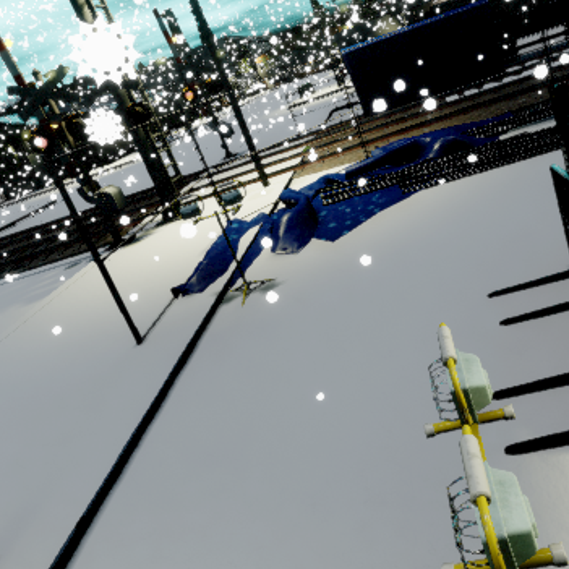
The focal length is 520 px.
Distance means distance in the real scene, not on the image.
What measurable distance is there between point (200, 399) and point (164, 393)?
0.62 meters

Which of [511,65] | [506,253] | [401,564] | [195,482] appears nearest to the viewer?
[401,564]

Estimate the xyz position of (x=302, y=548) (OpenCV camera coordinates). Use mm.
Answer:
(163, 1875, 4138)

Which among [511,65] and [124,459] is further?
[511,65]

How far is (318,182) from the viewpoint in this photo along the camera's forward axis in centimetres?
1350

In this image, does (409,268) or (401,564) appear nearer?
(401,564)

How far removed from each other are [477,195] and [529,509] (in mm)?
7988

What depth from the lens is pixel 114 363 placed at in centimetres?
811

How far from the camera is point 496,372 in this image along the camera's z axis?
4.87 m

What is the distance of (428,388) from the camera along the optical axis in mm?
5063

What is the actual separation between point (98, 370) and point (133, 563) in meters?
3.82

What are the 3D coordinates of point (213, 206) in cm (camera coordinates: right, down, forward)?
(-210, -245, 1586)

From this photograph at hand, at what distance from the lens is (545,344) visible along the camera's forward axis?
4.91m

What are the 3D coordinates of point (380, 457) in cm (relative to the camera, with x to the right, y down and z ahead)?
(83, 141, 457)

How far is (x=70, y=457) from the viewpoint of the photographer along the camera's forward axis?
6.28 metres

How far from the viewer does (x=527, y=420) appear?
13.9 feet

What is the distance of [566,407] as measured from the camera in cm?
418

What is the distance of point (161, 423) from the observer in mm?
6441

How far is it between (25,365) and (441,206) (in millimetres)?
7651

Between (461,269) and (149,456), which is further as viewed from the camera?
(461,269)

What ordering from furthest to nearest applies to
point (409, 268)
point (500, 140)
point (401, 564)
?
point (500, 140)
point (409, 268)
point (401, 564)

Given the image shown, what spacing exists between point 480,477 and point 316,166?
49.1ft

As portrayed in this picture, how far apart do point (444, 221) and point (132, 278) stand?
6982 millimetres
